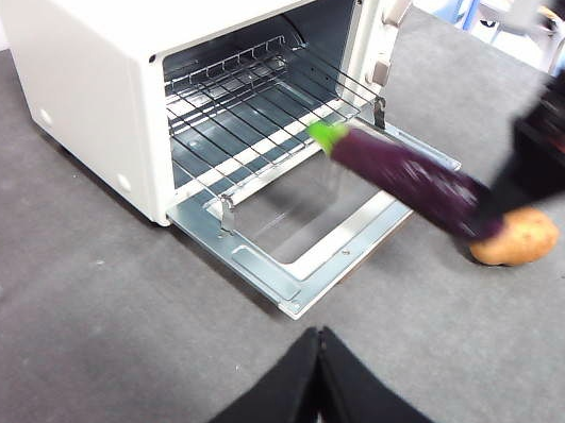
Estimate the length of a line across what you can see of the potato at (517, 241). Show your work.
Real span ≈ 7.8 cm
Endpoints: (489, 265), (547, 217)
Span in pixels = √((547 − 489)² + (265 − 217)²) = 75 px
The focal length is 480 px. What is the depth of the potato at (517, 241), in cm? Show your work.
Depth = focal length × real span / span in pixels = 480 × 7.8 / 75 = 49.9 cm
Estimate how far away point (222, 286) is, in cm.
45.3
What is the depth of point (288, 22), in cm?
59.5
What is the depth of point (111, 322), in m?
0.411
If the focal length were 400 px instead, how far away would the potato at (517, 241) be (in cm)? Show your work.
Depth = focal length × real span / span in pixels = 400 × 7.8 / 75 = 41.6 cm
